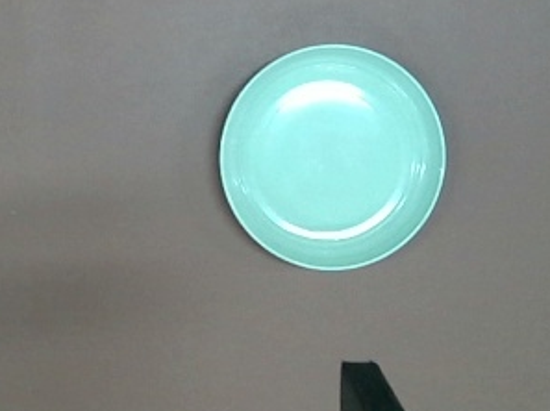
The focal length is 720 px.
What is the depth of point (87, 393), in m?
0.648
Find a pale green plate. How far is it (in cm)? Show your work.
Location: (334, 154)
Endpoints: (221, 157), (445, 157)
Span in pixels = 445 − 221 = 224 px
Actual span ≈ 19.6 cm
Distance from the camera = focal length × actual span ÷ span in pixels = 720 × 19.6 ÷ 224 = 63.0 cm
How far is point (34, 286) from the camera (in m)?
0.646
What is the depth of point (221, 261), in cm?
64.7
